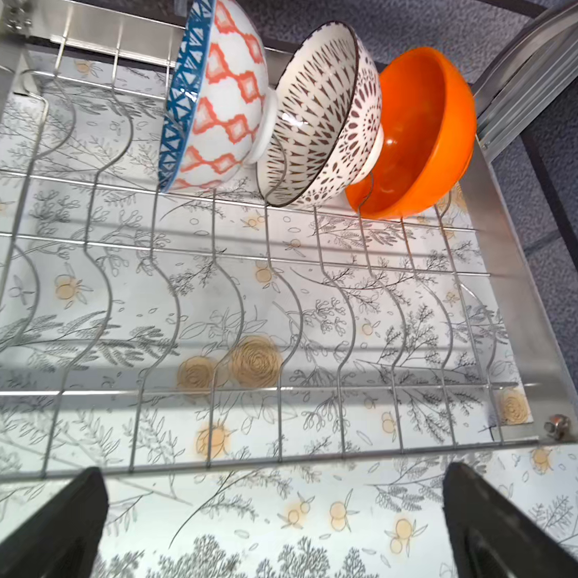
Query: What's the hand-relative offset to the bowl seen at [428, 111]? Give it in metres.
Result: right: 0.111, up: 0.082, forward: 0.219
